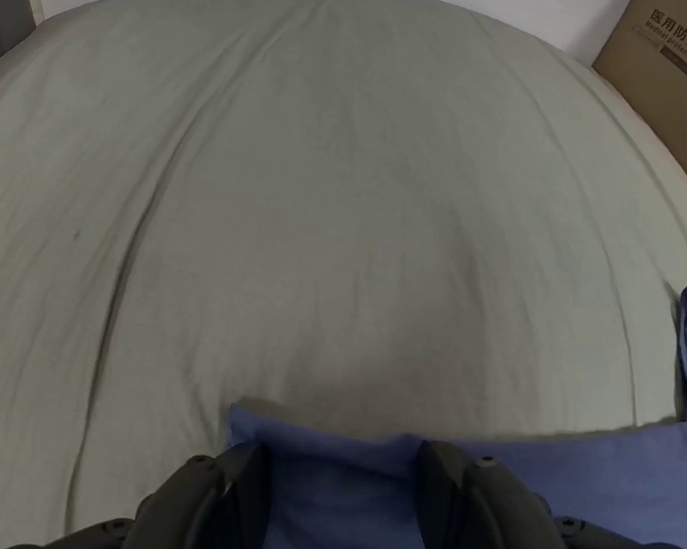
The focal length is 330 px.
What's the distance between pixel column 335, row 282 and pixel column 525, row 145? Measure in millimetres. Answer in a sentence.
The real-world distance between pixel column 335, row 282 and pixel column 525, row 145 is approximately 203 millimetres.
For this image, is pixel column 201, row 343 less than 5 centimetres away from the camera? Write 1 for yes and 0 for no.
0
